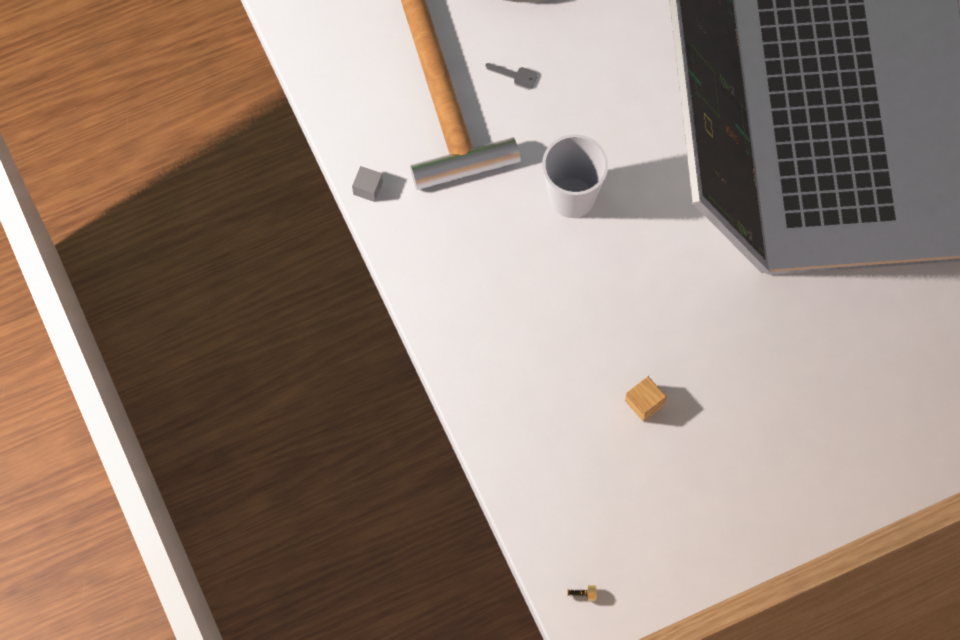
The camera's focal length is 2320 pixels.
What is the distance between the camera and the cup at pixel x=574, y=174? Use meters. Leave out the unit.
2.4

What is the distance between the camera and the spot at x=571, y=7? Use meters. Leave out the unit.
2.4

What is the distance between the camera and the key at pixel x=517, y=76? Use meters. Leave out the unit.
2.4

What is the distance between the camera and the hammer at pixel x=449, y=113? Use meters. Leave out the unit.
2.4

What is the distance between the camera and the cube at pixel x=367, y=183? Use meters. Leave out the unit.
2.3

